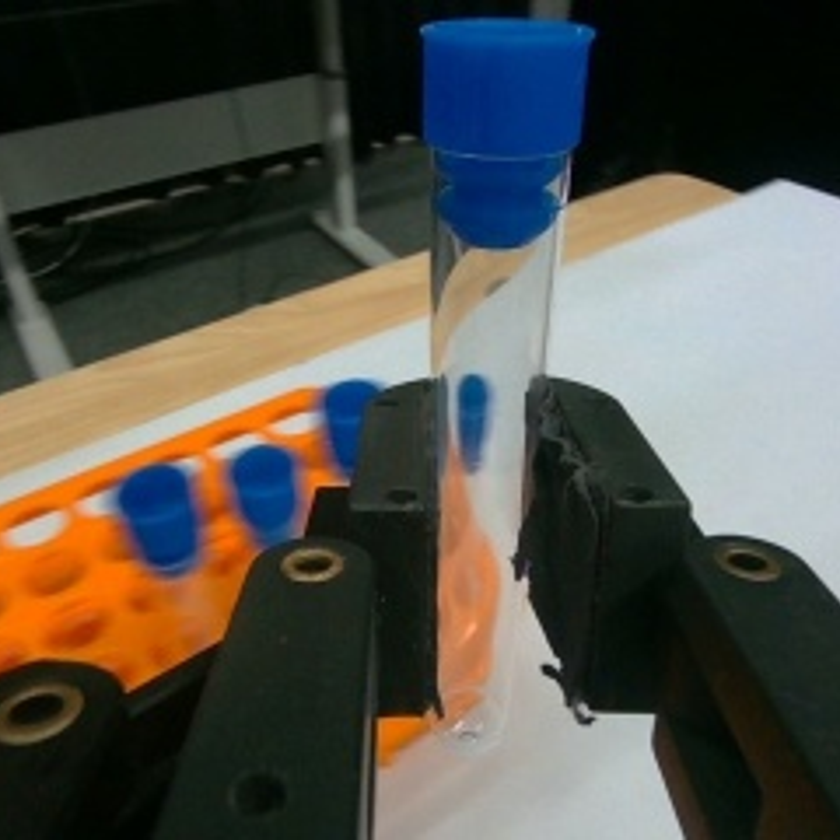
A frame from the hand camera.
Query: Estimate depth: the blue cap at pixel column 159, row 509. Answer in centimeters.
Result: 14.2 centimeters
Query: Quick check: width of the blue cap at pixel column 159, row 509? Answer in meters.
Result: 0.012 meters
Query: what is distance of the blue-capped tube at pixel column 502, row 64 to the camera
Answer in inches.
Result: 2.3 inches
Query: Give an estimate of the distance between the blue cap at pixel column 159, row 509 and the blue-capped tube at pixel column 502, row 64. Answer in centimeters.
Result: 10.8 centimeters
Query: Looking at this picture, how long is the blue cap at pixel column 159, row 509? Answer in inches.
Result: 0.9 inches
